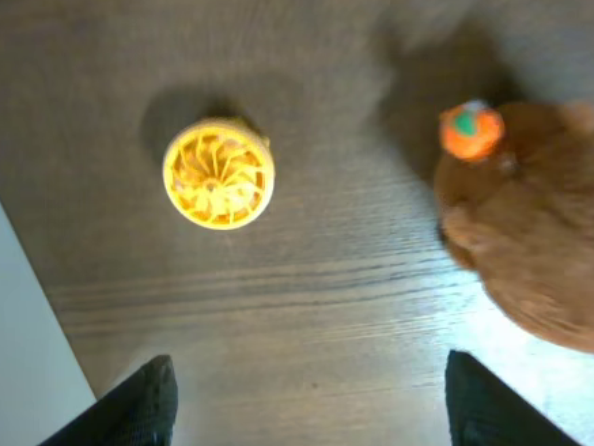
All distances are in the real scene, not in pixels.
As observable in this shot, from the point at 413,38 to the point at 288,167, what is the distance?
3.38 inches

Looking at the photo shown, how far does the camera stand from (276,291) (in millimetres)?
259

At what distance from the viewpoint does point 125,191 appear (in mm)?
235

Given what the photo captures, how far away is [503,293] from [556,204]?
0.158 ft

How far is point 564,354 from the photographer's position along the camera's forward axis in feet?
0.902

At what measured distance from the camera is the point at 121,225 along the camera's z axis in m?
0.242

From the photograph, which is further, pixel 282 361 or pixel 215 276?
pixel 282 361

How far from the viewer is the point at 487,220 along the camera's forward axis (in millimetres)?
179

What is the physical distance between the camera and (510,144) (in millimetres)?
176

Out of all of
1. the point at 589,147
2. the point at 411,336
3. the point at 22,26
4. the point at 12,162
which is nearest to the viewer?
the point at 589,147

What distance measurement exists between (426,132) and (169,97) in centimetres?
12.9

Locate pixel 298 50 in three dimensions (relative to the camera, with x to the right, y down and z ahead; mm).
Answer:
(1, -81, 206)

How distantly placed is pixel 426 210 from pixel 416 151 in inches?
1.31

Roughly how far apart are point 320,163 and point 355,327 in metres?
0.104

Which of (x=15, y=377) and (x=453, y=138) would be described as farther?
(x=15, y=377)

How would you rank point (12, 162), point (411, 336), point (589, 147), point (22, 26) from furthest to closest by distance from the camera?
point (411, 336) > point (12, 162) > point (22, 26) > point (589, 147)

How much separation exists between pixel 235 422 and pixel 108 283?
5.07 inches

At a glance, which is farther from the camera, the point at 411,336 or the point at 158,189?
the point at 411,336

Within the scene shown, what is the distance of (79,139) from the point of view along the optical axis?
22.4 cm

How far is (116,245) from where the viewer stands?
247mm

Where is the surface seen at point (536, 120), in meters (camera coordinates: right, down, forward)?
(0.096, -0.041, 0.175)

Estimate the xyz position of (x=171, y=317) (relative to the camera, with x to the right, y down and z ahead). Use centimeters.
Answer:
(-7.5, 5.7, 26.6)

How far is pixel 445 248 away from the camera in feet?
0.808
